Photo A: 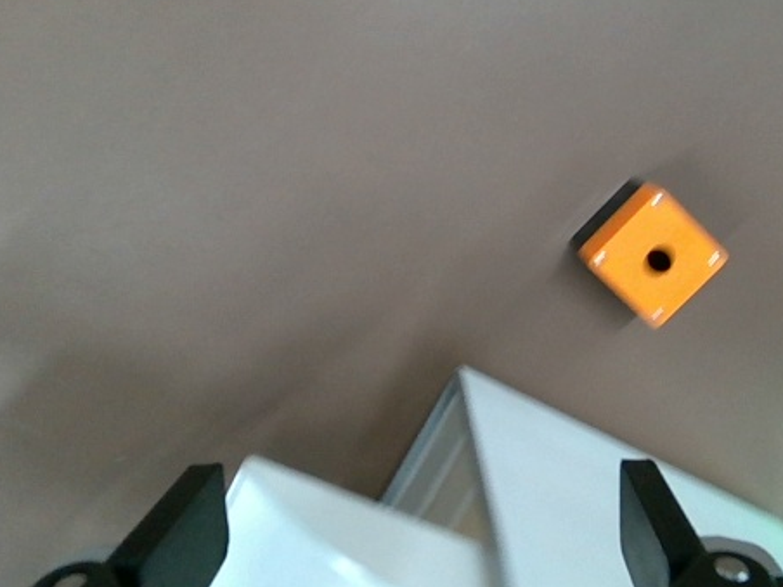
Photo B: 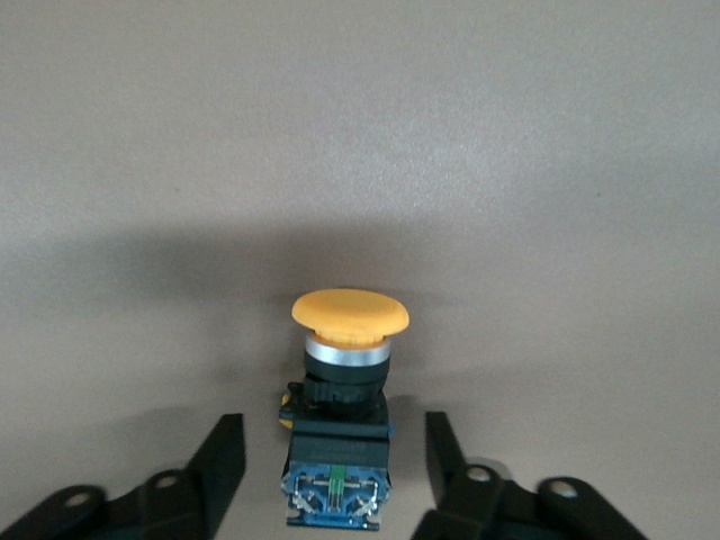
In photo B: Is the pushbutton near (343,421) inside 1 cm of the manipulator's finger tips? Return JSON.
{"answer": false}
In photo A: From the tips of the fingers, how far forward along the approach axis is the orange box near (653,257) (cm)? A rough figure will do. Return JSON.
{"answer_cm": 33}
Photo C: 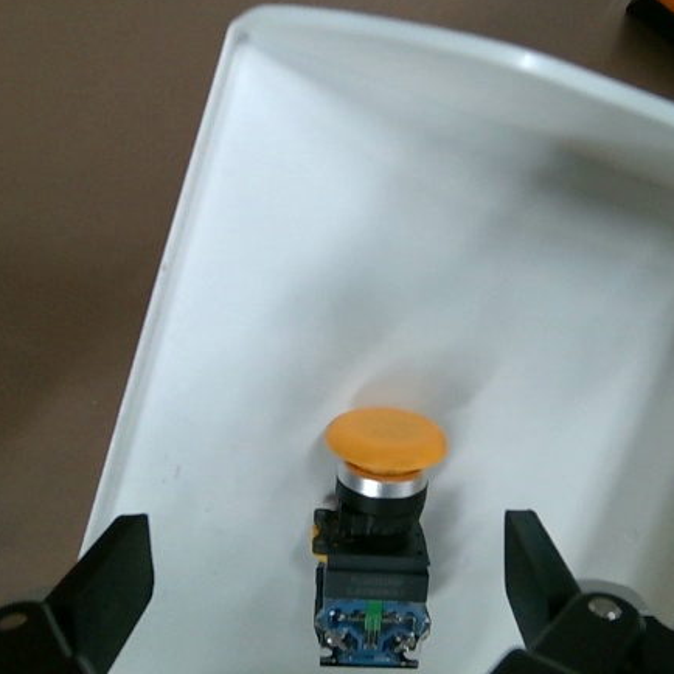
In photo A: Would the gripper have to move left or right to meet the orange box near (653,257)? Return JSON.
{"answer": "right"}
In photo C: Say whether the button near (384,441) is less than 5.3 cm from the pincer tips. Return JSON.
{"answer": true}
